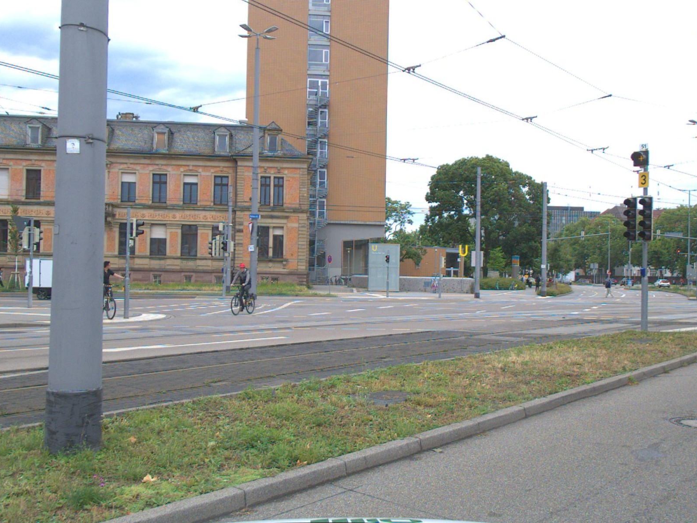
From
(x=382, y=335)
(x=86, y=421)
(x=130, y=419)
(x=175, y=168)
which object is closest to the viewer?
(x=86, y=421)

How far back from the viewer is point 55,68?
5015 millimetres

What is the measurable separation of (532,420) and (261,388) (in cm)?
296

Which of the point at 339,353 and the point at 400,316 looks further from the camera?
the point at 400,316

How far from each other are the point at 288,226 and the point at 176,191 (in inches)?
395

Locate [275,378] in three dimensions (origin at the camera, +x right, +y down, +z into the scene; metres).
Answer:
(-1.01, 1.55, 9.77)

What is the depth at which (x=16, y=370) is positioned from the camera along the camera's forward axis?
9.59 meters

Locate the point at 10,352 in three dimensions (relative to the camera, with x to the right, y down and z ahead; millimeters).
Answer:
(-5993, 1539, 12301)

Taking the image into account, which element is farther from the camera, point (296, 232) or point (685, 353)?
point (296, 232)

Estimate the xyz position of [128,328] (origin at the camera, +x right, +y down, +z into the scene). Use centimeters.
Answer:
(-586, 169, 1854)

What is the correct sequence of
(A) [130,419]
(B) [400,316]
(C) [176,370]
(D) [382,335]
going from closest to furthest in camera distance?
1. (A) [130,419]
2. (C) [176,370]
3. (D) [382,335]
4. (B) [400,316]

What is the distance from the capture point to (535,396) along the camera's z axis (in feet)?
26.9

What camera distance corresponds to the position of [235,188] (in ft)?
199

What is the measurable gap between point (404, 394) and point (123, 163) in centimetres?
5602

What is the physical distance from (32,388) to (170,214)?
5270 centimetres

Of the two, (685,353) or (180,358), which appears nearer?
(180,358)

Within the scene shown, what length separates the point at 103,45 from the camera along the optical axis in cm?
519

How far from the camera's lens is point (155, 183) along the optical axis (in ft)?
197

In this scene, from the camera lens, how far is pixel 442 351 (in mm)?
13753

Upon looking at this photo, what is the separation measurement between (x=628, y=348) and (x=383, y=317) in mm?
12329

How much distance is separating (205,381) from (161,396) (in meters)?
1.32

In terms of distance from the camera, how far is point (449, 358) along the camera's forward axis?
11547mm

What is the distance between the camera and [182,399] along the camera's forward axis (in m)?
7.54
